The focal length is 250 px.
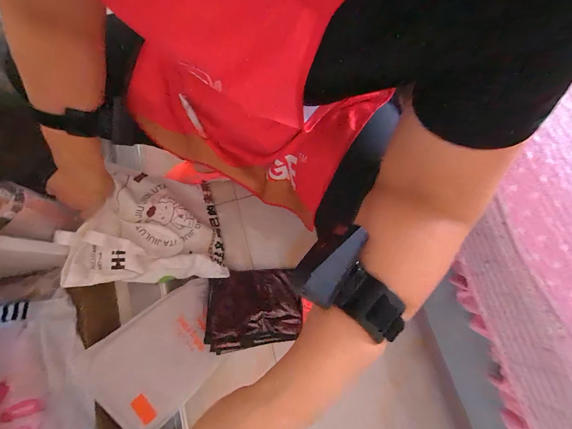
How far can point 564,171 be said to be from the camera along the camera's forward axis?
0.329 metres

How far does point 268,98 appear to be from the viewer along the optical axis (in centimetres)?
27.2

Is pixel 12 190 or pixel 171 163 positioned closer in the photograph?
pixel 12 190

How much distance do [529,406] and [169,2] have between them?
616 mm

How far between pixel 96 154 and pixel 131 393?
458mm

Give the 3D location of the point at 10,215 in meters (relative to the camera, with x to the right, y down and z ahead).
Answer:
(-0.441, 0.002, 0.404)

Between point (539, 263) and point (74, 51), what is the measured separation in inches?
24.87

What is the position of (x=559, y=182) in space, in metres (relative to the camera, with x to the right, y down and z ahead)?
(0.356, -0.041, 0.329)

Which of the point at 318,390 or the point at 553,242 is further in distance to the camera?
the point at 553,242

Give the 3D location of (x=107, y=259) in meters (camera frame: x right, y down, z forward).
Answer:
(-0.370, 0.094, 0.522)

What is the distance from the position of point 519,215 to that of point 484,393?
0.316 m

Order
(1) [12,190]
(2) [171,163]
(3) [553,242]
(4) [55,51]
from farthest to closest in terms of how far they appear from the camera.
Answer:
(2) [171,163]
(1) [12,190]
(3) [553,242]
(4) [55,51]

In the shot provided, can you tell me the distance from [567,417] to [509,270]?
0.181m

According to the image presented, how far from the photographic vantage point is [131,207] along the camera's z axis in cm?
57.7

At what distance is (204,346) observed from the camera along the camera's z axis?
591 mm

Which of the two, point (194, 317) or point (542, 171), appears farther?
point (194, 317)

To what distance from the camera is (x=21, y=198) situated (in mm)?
423

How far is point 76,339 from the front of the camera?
48.9 centimetres

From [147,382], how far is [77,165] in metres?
0.440

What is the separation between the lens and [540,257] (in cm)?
32.4

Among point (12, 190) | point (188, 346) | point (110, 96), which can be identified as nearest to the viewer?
point (110, 96)

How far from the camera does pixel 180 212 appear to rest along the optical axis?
25.24 inches

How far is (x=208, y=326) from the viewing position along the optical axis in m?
0.592
